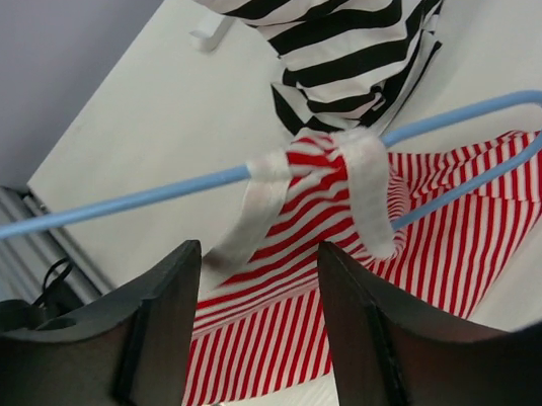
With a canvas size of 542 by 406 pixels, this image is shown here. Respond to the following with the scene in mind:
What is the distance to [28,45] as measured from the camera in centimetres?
52.0

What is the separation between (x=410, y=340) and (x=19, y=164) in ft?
2.260

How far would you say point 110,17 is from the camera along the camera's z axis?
0.584 metres

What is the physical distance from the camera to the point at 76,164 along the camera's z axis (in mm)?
555

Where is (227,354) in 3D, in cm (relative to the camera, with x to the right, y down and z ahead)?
(-4.3, 14.9, 38.8)

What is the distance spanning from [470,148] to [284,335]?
24.7 centimetres

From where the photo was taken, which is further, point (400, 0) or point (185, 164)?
point (185, 164)

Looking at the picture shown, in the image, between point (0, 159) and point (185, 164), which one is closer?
point (185, 164)

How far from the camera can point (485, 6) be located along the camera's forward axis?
41.8 centimetres

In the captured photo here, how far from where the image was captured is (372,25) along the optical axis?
0.320m

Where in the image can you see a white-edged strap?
(365, 190)

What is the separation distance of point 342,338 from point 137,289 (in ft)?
0.180

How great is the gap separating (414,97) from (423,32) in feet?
0.220

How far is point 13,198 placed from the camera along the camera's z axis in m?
0.587

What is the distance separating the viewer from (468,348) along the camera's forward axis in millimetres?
45

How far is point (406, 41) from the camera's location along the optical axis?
33.5 cm

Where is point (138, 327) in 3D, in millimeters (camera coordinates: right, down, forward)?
(-26, 24, 76)

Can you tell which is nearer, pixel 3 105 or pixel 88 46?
pixel 3 105

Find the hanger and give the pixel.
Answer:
(137, 203)
